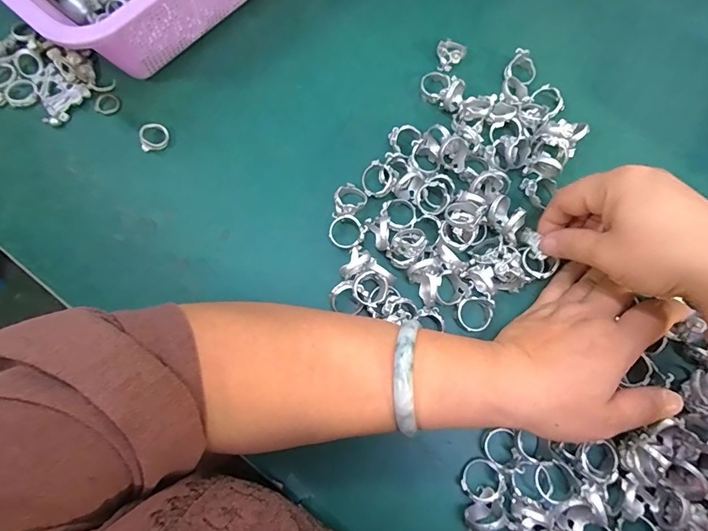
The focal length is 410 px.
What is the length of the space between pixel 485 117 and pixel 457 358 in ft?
0.639

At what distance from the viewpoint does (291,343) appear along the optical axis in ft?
0.754

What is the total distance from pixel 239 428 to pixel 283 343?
0.050 meters

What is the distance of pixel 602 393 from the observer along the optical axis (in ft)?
0.745

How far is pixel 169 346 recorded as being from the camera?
217 millimetres

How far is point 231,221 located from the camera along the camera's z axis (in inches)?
12.58

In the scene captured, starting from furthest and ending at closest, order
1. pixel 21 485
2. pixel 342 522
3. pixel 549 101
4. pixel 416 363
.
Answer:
1. pixel 549 101
2. pixel 342 522
3. pixel 416 363
4. pixel 21 485

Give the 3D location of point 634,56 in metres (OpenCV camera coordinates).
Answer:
(0.241, -0.180, 0.342)

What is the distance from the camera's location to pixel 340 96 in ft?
1.133

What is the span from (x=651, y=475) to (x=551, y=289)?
128 mm

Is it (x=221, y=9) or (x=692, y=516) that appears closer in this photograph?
(x=692, y=516)

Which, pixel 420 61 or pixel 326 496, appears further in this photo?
pixel 420 61

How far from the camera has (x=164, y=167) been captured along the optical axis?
1.086 ft

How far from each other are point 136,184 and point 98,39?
0.103m

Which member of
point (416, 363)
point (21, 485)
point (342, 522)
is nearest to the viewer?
point (21, 485)

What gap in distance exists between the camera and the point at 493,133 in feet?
1.062

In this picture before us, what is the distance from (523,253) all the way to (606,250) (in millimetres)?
70

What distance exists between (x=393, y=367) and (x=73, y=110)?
0.332 m

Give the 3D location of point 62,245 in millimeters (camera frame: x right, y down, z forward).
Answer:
(-220, -15, 315)

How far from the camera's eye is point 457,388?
0.228 metres

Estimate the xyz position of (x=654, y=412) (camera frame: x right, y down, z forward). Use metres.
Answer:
(0.178, 0.087, 0.239)

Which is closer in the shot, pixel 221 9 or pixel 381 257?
pixel 381 257

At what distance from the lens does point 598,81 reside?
0.338 meters
